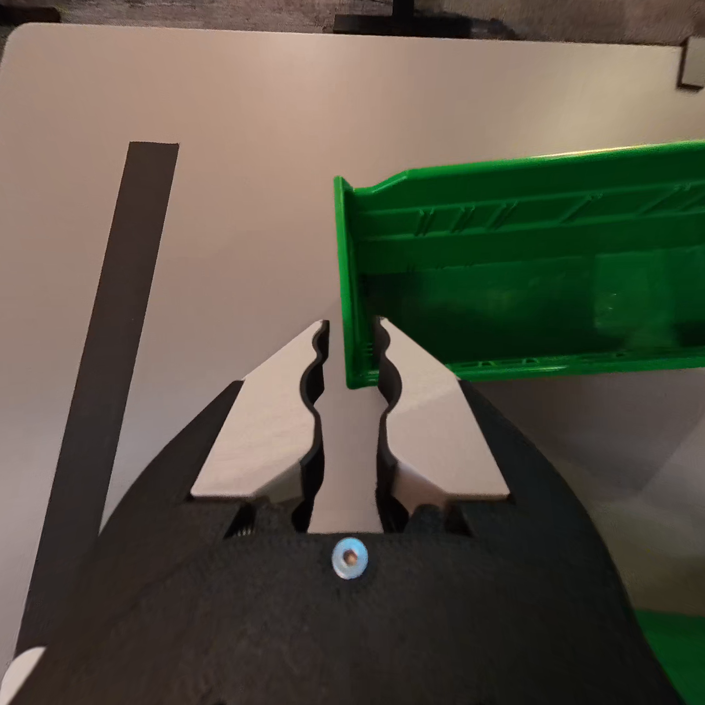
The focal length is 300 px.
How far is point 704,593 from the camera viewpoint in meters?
0.21

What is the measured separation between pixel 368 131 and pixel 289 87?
0.09 m

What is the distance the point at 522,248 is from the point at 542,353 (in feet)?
0.27

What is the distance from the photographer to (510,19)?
4.047ft

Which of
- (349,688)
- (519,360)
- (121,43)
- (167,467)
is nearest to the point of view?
(349,688)

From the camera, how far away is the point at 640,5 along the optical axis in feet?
3.99

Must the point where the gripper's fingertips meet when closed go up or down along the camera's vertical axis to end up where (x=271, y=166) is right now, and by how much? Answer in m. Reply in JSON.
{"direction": "up", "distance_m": 0.149}

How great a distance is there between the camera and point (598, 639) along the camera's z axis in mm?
42

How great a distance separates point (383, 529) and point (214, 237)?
27.8cm

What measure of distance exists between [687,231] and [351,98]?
28.1cm

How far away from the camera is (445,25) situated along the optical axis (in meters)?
1.23

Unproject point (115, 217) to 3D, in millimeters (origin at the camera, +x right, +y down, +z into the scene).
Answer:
(-212, -120, 264)

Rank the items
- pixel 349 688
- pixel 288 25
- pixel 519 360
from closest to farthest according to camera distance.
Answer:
pixel 349 688
pixel 519 360
pixel 288 25

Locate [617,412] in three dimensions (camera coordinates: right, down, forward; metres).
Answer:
(0.200, 0.045, 0.224)

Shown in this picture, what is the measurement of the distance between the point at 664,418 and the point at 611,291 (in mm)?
103

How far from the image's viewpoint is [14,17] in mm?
1336

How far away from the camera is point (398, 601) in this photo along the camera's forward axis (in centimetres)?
4.4

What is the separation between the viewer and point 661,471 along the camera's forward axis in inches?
8.57

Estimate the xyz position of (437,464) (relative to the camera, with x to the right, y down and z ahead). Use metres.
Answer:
(0.020, 0.026, 0.069)

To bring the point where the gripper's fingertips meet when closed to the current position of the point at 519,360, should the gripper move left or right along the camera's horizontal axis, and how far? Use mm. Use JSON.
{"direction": "right", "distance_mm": 93}

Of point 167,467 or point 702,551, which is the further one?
point 702,551

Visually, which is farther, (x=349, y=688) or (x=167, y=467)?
(x=167, y=467)

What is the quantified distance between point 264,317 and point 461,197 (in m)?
0.17

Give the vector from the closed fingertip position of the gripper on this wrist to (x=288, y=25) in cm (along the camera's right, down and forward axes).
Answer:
(-27.3, -138.3, 111.5)

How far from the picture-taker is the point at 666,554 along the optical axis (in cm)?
21.3

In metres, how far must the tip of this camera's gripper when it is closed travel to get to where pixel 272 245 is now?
0.15
